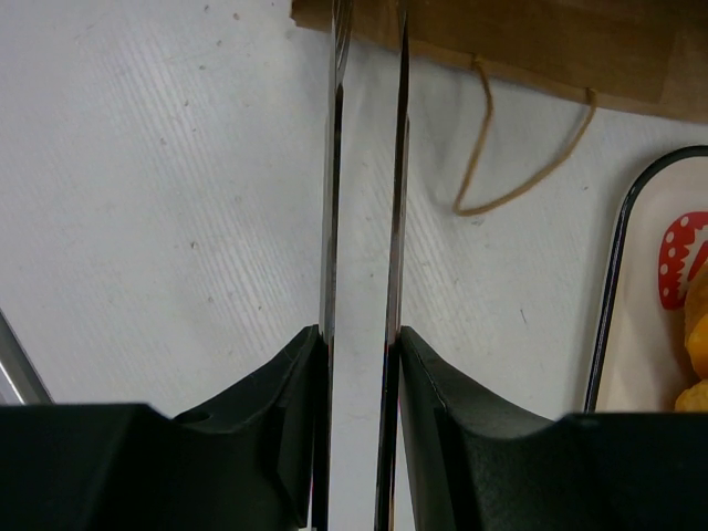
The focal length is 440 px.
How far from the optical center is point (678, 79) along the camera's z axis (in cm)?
23.9

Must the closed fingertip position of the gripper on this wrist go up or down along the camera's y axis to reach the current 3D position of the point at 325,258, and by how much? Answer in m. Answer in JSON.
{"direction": "up", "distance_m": 0.026}

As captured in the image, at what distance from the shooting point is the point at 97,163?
0.761ft

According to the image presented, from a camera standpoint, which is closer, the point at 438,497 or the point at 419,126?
the point at 438,497

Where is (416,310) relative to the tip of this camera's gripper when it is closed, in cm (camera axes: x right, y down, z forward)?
(3.3, 0.4, 10.4)

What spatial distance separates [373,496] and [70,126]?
274mm

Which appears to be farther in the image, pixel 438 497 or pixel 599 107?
pixel 599 107

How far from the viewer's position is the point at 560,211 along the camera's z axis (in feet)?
0.817

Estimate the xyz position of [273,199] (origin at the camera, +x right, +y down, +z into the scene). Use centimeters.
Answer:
(-4.9, -4.0, 24.0)

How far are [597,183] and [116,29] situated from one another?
274mm

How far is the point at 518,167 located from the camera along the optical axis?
244 mm

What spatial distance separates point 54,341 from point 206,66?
175mm

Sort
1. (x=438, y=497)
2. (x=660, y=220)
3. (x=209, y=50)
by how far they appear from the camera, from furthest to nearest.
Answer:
1. (x=660, y=220)
2. (x=209, y=50)
3. (x=438, y=497)

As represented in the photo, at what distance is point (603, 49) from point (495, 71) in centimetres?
6.0

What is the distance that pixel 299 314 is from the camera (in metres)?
0.250

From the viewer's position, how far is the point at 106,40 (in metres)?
0.223

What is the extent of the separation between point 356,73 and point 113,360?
211 millimetres

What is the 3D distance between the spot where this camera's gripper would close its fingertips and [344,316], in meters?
0.103

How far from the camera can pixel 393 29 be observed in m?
0.228

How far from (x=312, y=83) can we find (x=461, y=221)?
0.111m

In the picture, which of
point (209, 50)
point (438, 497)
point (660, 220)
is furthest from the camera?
point (660, 220)

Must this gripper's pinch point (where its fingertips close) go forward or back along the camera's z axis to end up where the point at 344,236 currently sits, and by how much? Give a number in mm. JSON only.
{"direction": "forward", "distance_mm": 95}

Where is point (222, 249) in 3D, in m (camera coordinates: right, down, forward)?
(-0.078, -0.013, 0.242)

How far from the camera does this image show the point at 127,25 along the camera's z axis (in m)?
0.223

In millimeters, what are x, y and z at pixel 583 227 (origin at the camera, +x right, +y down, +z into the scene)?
(128, -26, 251)

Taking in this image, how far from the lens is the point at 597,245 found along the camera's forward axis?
0.253 meters
